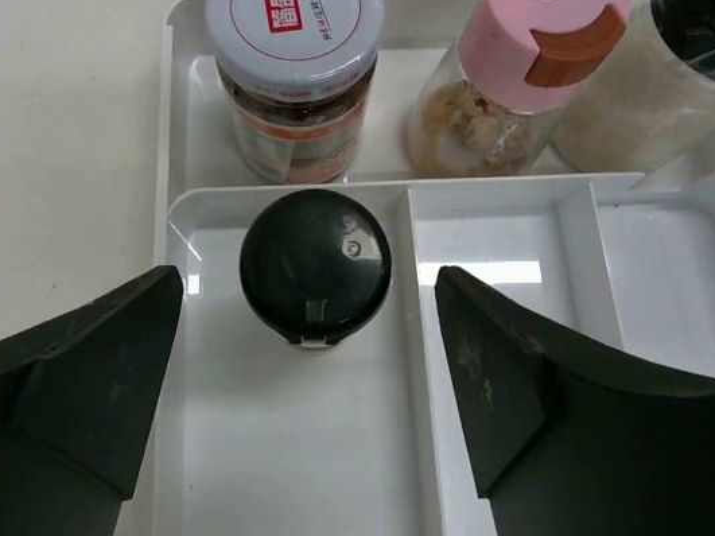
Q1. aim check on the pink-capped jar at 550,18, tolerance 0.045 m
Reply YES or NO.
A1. NO.

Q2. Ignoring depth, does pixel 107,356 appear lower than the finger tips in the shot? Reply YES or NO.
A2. YES.

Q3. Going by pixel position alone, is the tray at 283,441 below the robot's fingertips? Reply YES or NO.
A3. YES.

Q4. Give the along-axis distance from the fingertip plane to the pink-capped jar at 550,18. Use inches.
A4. The pink-capped jar at 550,18 is 2.8 in ahead.

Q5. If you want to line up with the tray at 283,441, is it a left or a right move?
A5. The tray at 283,441? left.

